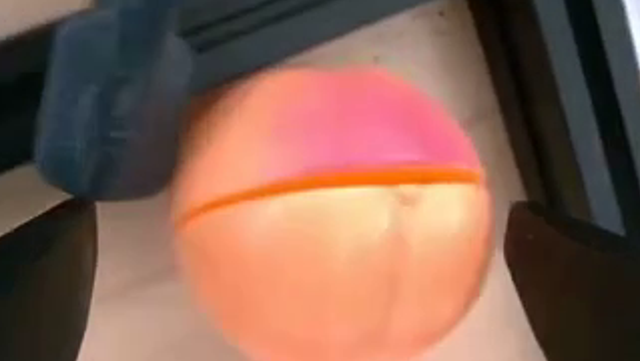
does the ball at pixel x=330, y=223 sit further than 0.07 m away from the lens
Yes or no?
yes
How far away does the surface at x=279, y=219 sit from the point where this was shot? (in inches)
3.8 in
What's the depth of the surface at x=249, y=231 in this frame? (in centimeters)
9.8 cm
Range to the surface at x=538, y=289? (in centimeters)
10.7 cm
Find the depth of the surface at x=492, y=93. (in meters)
0.156 m
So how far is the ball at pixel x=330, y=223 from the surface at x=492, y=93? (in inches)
2.9 in
